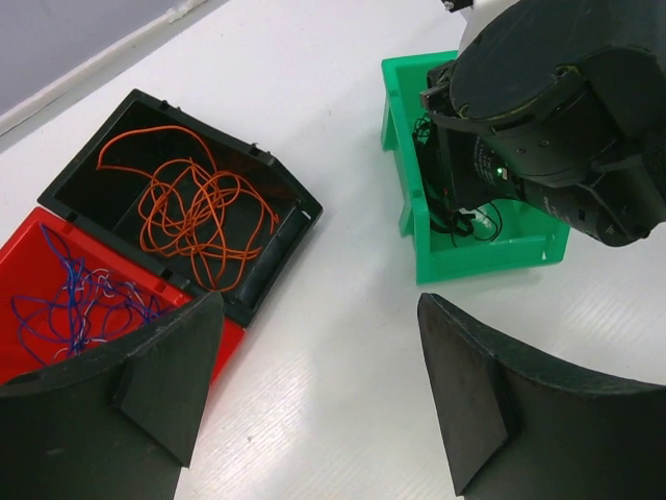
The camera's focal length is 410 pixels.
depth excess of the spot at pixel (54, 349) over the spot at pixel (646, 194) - 0.166 meters.
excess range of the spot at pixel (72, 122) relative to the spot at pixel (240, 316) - 0.110 meters.
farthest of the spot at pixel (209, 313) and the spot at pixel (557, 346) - The spot at pixel (557, 346).
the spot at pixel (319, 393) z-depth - 0.329 meters.
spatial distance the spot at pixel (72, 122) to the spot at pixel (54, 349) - 0.236 meters.
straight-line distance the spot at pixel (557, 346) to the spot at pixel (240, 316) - 0.257 meters.
